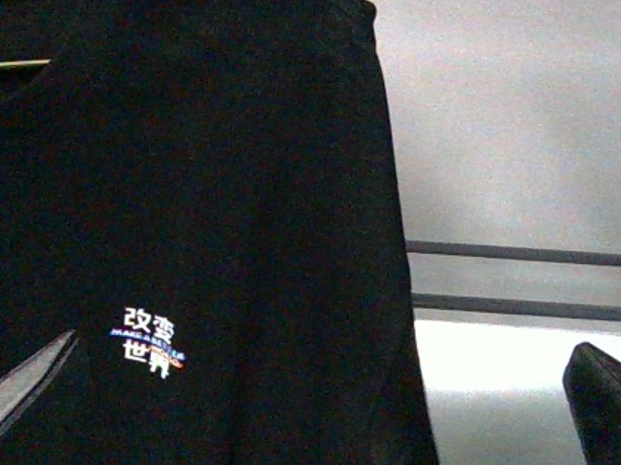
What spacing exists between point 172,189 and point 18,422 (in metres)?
0.212

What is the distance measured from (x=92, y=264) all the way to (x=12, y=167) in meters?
0.063

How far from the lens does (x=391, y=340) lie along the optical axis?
31.8 centimetres

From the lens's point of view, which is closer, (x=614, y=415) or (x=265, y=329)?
(x=614, y=415)

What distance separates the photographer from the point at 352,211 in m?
0.287

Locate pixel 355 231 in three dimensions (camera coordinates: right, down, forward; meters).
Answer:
(0.022, -0.001, 0.292)

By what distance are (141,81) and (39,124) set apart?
0.052m

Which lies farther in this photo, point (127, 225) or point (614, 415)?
point (127, 225)

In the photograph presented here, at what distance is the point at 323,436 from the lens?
347 mm

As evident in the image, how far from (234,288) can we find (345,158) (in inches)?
3.60

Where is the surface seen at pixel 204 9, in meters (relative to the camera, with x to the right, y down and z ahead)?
(-0.044, -0.093, 0.245)

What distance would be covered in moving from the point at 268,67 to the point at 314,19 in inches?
1.08

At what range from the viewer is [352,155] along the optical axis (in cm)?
27.5

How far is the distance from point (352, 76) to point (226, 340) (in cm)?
15.7

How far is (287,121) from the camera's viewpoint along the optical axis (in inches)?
10.48

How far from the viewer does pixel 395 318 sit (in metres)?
0.315

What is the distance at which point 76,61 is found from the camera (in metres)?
0.240

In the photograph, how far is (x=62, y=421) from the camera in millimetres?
87

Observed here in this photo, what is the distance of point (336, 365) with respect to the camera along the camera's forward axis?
1.079 feet

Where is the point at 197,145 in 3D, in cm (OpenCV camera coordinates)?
(-5.2, -4.0, 26.7)

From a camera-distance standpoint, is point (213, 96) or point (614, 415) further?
point (213, 96)
